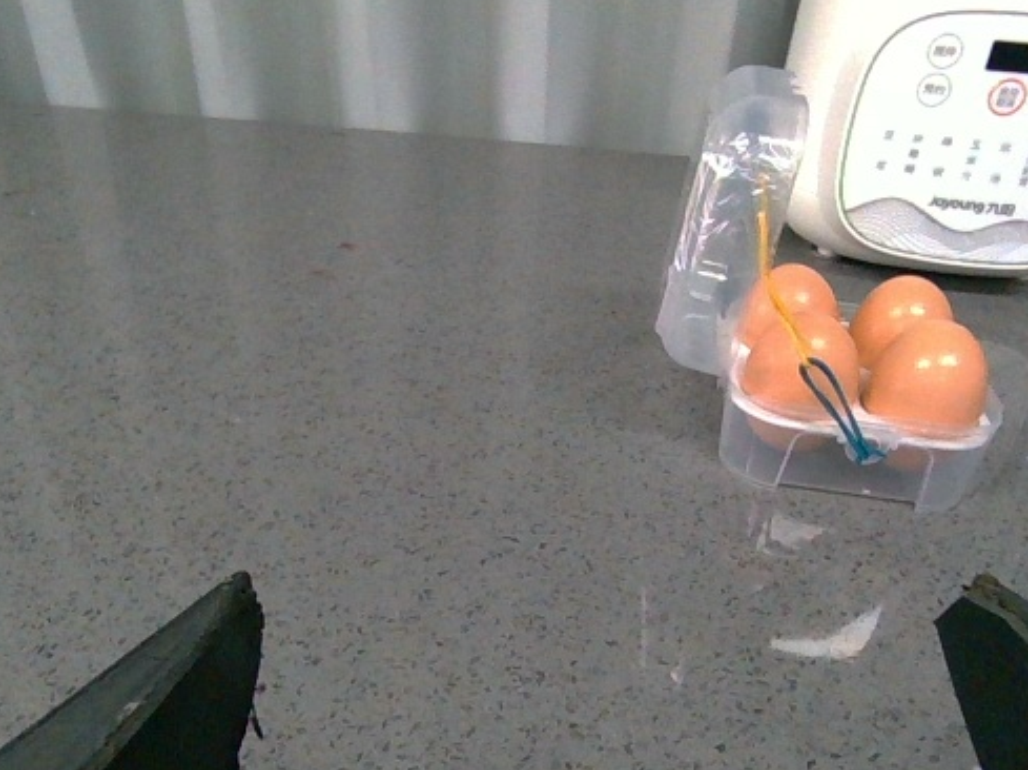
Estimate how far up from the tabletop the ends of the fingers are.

About 0.118 m

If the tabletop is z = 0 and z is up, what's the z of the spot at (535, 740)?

About 0.000 m

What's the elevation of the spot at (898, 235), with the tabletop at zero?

About 0.034 m

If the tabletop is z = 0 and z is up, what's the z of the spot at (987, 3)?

About 0.155 m

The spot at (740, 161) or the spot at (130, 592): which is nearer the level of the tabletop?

The spot at (130, 592)

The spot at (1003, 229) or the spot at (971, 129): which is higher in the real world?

The spot at (971, 129)

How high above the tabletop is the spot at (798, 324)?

About 0.061 m

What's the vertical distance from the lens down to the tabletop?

About 0.190 m

